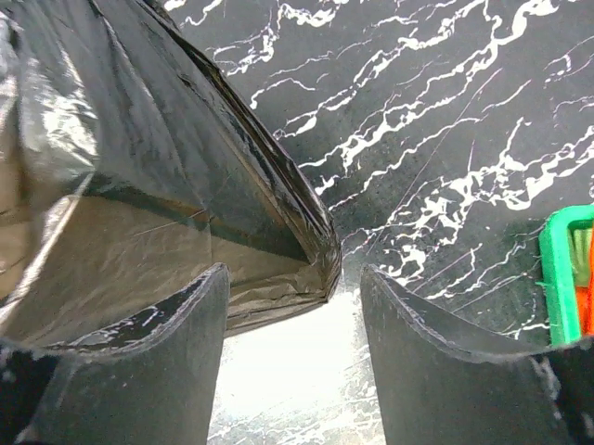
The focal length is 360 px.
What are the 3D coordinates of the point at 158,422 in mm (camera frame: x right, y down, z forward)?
(-29, 40, 73)

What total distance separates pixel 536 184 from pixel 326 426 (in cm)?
32.1

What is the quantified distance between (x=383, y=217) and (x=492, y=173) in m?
0.114

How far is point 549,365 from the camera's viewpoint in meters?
0.044

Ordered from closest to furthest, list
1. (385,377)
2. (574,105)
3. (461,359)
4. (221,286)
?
1. (461,359)
2. (385,377)
3. (221,286)
4. (574,105)

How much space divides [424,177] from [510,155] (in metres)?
0.084

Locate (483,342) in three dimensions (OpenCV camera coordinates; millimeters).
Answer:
(36, 23, 70)

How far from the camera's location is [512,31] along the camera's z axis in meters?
0.365

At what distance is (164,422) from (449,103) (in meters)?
0.386

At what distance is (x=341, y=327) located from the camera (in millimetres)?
377

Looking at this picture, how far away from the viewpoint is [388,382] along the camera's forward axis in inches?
4.19

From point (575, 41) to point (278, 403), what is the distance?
18.57 inches

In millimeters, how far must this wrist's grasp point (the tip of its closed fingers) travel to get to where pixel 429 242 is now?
253

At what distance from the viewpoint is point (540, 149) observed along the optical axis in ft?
1.149

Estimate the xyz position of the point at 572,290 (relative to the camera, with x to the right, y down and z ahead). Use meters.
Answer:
(0.212, 0.050, 0.281)

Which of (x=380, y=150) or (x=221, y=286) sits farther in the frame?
(x=380, y=150)

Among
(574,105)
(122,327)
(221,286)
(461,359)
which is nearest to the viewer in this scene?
(461,359)

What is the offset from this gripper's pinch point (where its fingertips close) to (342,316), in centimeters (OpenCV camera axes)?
(4.6, 7.4, 22.8)

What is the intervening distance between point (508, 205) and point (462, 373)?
34.4 centimetres

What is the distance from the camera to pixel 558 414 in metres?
0.044

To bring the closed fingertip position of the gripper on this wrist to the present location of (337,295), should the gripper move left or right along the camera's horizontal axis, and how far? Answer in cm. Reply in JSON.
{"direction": "right", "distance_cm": 4.0}

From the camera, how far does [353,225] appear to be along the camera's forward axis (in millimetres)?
382

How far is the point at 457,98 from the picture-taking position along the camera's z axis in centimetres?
37.1

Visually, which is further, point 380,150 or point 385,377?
point 380,150

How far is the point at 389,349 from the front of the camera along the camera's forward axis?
105mm

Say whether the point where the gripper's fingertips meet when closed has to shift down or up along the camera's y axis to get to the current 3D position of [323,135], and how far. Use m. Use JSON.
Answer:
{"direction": "up", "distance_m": 0.118}

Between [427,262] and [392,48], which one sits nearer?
[427,262]
